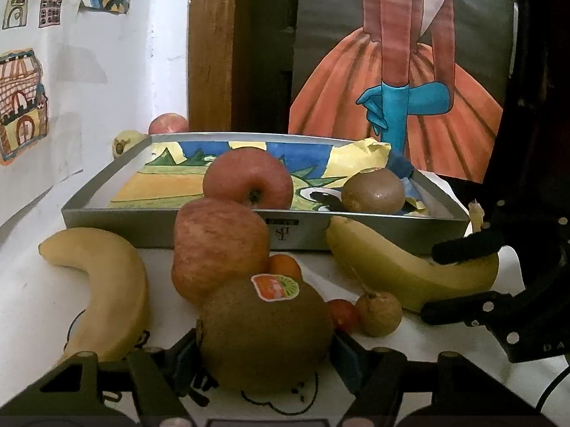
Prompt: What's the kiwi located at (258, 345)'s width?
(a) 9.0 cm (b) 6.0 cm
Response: b

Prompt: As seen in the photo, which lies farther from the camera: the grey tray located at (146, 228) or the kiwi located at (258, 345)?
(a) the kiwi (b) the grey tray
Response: b

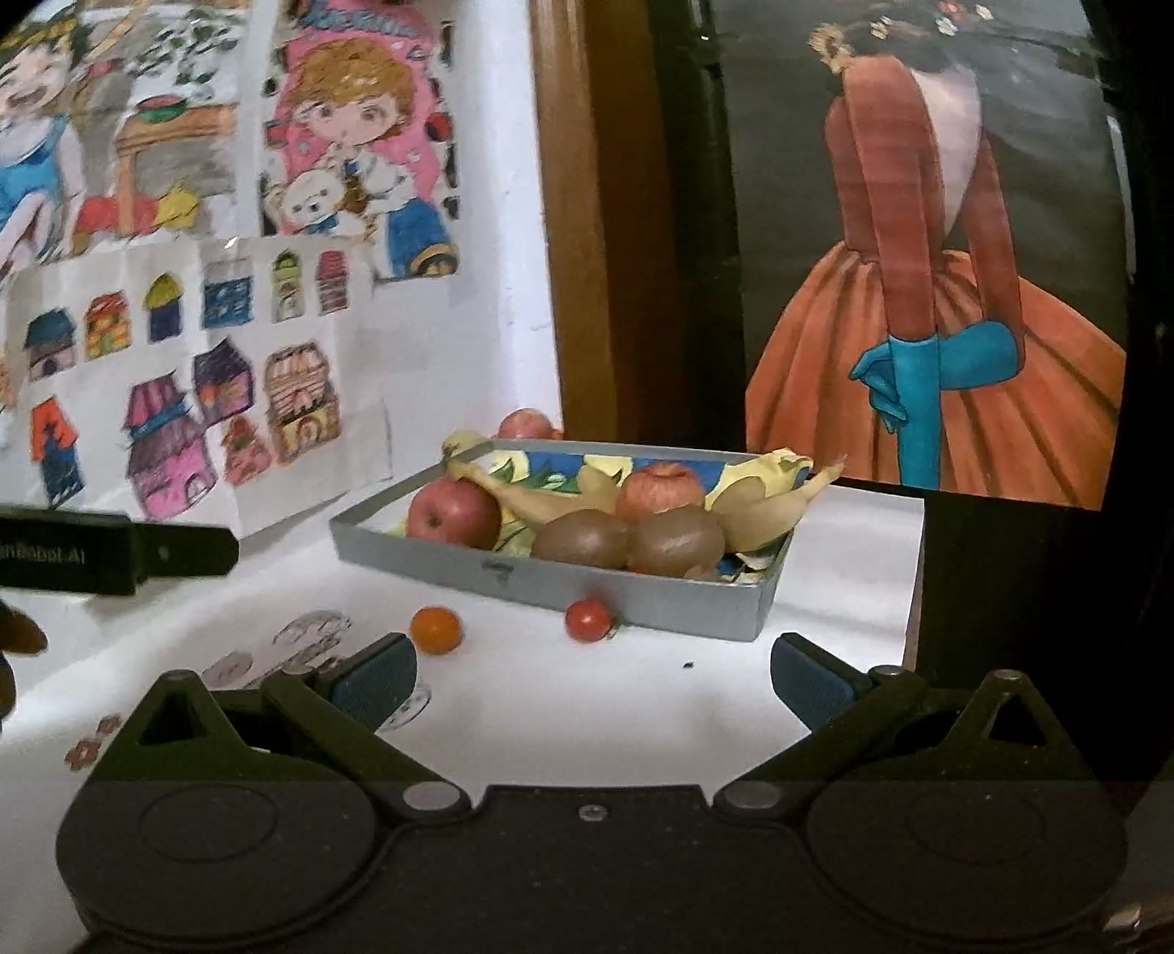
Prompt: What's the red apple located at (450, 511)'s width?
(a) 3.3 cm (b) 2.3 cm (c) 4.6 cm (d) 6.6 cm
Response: c

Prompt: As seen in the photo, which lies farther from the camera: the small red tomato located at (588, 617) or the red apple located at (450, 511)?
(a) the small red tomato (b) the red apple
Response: b

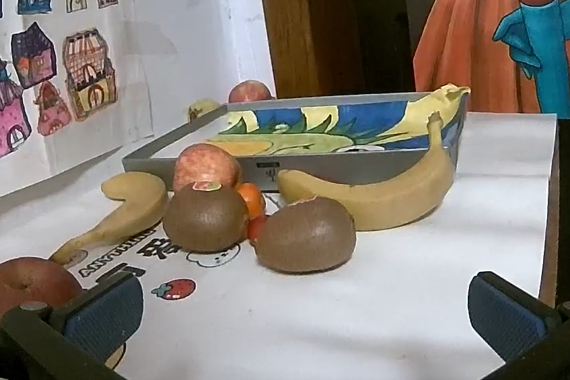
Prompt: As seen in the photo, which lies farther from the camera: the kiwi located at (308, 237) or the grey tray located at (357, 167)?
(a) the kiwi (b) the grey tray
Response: b

